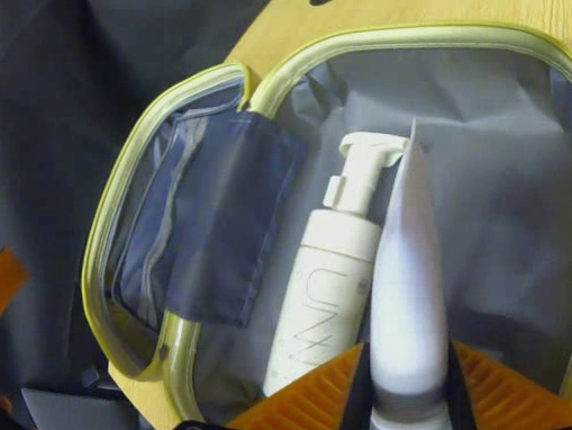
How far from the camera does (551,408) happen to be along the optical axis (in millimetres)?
70

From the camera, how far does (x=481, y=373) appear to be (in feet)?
0.33

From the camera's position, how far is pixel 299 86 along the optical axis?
0.837 feet

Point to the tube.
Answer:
(407,281)

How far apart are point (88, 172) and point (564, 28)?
2.795 ft

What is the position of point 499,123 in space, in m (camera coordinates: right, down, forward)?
(0.125, -0.065, 0.191)

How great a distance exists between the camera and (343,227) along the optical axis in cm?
20.8

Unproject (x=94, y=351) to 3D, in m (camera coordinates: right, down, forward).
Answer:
(-0.461, 0.333, 0.706)

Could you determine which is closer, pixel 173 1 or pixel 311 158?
pixel 311 158

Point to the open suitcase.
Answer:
(566, 113)

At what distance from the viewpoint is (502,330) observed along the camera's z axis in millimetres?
159

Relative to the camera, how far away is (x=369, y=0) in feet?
1.11

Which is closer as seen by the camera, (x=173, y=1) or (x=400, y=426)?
(x=400, y=426)

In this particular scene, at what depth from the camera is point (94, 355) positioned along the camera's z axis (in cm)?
70.2

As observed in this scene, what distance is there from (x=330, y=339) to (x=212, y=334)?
0.08 meters

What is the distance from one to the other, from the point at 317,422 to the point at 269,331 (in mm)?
167

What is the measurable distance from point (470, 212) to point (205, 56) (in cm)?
56.2

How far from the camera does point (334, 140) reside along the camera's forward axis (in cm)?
26.4

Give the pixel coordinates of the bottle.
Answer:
[325, 281]

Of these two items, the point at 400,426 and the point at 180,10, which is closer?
the point at 400,426
